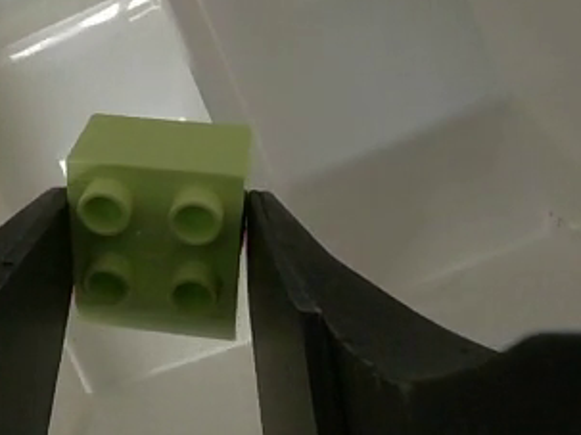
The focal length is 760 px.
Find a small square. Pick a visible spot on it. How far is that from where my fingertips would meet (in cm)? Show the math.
Where the fingertips would meet: pixel (158, 208), depth ≈ 14.9 cm
Small square: pixel (156, 184), depth ≈ 12.9 cm
Forward = object depth − fingertip depth = 12.9 − 14.9 = -2.0 cm
Right of the fingertips ≈ 0.0 cm
Down from the fingertips ≈ -0.6 cm
Total distance = √(forward² + right² + down²) = √((-2.0)² + 0.0² + (-0.6)²) = 2.1 cm
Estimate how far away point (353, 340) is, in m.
0.076
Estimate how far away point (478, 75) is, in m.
0.227
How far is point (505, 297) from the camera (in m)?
0.230
